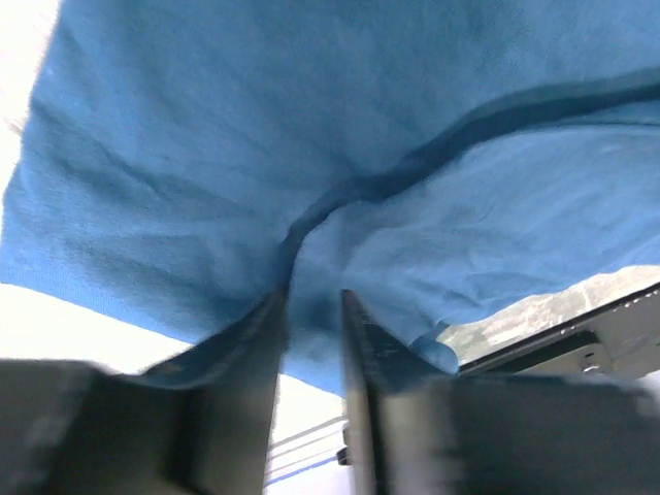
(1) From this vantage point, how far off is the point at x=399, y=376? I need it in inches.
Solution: Around 2.8 in
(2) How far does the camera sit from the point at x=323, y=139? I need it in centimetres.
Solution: Around 12.4 cm
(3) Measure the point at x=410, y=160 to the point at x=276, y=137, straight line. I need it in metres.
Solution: Around 0.044 m
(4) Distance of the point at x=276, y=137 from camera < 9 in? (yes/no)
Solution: Yes
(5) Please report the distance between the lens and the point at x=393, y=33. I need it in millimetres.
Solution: Around 106 mm
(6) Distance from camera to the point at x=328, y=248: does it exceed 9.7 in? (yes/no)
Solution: No
